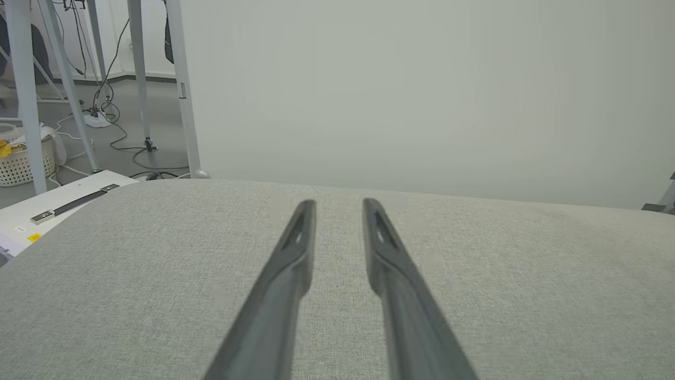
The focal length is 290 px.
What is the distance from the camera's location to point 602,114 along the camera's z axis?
583mm

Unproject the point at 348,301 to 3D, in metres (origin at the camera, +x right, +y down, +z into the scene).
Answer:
(0.010, 0.098, 0.256)

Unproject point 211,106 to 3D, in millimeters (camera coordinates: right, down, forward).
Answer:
(-233, -155, 525)

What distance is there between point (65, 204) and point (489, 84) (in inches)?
38.31

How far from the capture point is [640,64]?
0.535m

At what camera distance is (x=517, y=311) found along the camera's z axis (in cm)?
26.6

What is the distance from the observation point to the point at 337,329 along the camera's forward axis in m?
0.232

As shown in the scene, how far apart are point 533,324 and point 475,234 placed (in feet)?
0.410

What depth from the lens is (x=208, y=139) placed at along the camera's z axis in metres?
0.562

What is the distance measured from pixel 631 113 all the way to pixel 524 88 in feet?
0.836

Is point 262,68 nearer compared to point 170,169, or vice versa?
point 262,68

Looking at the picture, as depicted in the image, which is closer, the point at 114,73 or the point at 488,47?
the point at 488,47

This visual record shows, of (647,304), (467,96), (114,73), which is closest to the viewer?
(647,304)

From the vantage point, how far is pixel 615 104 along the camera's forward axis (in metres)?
0.574

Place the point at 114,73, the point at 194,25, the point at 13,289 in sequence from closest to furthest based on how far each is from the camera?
the point at 13,289 → the point at 194,25 → the point at 114,73

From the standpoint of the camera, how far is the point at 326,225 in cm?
35.3

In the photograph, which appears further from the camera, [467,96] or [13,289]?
[467,96]

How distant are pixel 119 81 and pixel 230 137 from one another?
2606 mm

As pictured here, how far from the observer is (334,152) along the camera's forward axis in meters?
0.589

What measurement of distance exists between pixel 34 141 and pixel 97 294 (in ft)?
2.982

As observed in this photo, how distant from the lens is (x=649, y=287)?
1.024 feet

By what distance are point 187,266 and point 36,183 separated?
976 mm

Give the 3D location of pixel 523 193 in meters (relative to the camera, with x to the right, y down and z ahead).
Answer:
(0.420, 0.008, 0.662)
